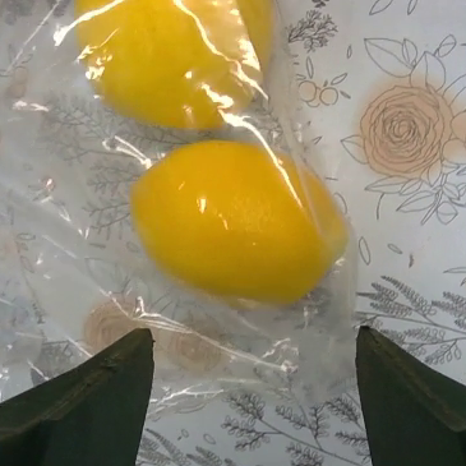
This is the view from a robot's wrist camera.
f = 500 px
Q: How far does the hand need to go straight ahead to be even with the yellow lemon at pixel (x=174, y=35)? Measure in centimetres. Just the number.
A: 9.9
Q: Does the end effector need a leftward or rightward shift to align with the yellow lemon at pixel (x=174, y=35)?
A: left
